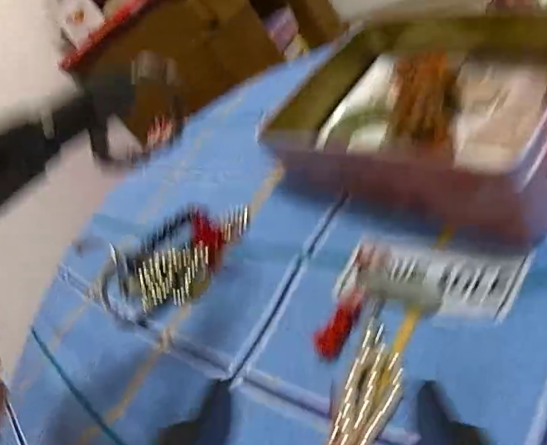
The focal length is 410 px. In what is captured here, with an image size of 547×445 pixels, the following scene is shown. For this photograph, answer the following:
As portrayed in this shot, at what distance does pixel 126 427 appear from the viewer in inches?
8.88

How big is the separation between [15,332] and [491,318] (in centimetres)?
133.6

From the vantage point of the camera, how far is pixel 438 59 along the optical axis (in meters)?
0.24

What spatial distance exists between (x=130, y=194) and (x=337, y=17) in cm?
196.0

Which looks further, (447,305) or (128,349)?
(128,349)

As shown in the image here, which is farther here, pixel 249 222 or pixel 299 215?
pixel 249 222

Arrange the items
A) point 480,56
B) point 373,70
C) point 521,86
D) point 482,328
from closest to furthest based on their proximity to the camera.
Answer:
point 482,328
point 521,86
point 480,56
point 373,70

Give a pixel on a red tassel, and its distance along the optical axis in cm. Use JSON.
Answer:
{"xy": [339, 327], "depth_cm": 18.9}

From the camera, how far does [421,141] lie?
21.9 cm

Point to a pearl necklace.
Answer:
(356, 431)

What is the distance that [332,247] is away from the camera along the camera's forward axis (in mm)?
235

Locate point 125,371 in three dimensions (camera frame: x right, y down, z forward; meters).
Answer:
(-0.109, 0.103, 0.268)

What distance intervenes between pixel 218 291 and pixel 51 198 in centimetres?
124.4

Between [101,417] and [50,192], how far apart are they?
4.049 ft

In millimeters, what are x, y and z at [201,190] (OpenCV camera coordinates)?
(-68, -31, 385)

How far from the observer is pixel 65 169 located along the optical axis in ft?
4.35

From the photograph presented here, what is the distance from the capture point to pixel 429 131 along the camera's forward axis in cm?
21.7

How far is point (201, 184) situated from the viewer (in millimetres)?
392

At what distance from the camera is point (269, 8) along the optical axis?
5.711 feet
